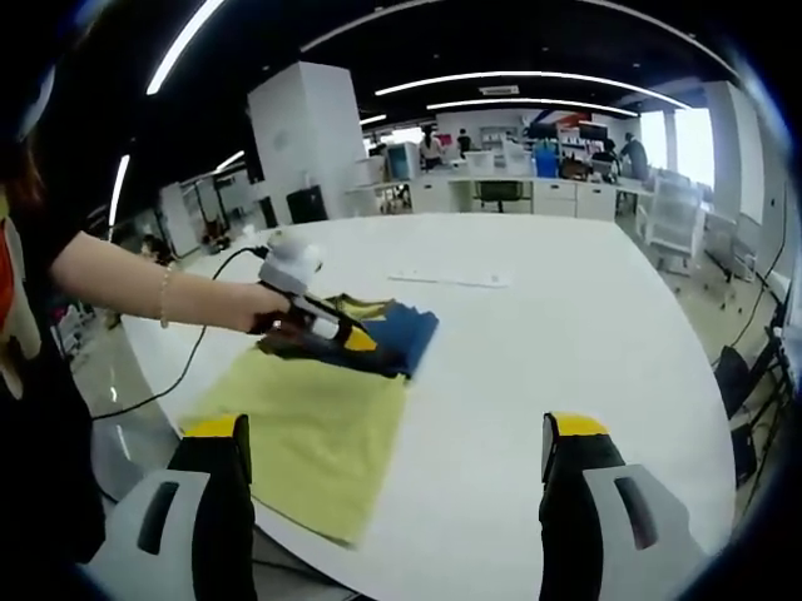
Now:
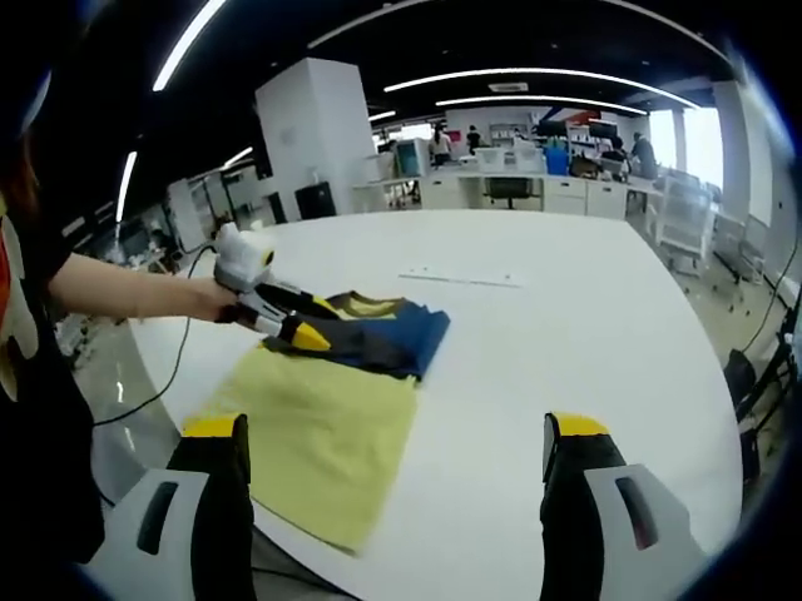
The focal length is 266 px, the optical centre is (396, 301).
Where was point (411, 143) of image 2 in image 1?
[402, 147]
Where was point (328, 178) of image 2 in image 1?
[319, 182]
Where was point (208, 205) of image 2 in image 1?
[200, 210]
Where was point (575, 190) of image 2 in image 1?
[565, 193]
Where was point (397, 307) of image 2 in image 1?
[387, 309]
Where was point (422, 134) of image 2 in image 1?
[413, 138]
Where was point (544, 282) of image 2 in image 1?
[531, 283]
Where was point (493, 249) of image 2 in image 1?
[481, 252]
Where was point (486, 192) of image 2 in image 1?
[477, 195]
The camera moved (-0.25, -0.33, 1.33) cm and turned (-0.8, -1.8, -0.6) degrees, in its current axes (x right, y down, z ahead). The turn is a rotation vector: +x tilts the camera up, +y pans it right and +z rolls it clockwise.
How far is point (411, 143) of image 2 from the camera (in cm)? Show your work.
In image 1: (402, 147)
Lens distortion: too large to triangulate
Depth by eye ~ 217.2 cm
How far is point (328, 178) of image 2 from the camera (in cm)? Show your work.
In image 1: (319, 182)
Lens distortion: too large to triangulate
Depth by eye ~ 275.3 cm
